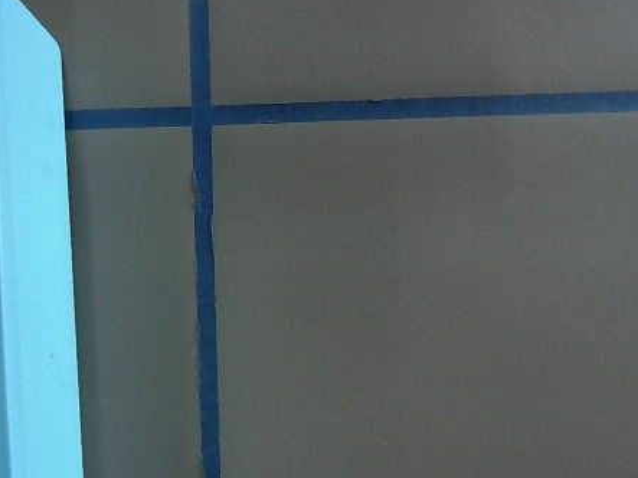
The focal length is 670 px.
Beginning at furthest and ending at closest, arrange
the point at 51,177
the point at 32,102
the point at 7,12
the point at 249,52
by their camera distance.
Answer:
the point at 249,52, the point at 51,177, the point at 32,102, the point at 7,12

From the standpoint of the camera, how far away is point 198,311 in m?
0.35

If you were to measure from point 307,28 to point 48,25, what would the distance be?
0.14 m

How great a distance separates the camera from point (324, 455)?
35.3cm

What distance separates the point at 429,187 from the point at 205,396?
161 mm

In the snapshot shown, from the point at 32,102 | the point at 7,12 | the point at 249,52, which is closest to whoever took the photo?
the point at 7,12

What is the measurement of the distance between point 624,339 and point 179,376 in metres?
0.23

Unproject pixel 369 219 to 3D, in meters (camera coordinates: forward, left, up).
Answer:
(0.349, -0.026, 0.010)

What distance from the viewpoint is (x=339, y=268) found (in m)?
0.35

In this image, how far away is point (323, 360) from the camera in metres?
0.35

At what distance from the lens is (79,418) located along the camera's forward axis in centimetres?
34.1

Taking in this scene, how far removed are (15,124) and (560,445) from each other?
308 mm

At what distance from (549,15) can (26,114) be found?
259 mm

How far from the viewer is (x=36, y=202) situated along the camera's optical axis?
0.923 feet

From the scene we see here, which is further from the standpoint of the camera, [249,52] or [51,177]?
[249,52]

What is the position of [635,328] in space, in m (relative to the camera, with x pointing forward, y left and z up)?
(0.356, -0.164, -0.047)

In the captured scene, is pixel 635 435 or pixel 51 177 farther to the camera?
pixel 635 435

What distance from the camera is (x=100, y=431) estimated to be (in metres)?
0.35

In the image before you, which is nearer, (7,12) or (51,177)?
(7,12)

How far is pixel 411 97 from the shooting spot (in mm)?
348

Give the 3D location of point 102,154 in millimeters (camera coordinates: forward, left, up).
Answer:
(343, 113, 44)

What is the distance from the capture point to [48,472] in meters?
0.28

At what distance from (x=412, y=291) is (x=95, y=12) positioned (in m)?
0.22
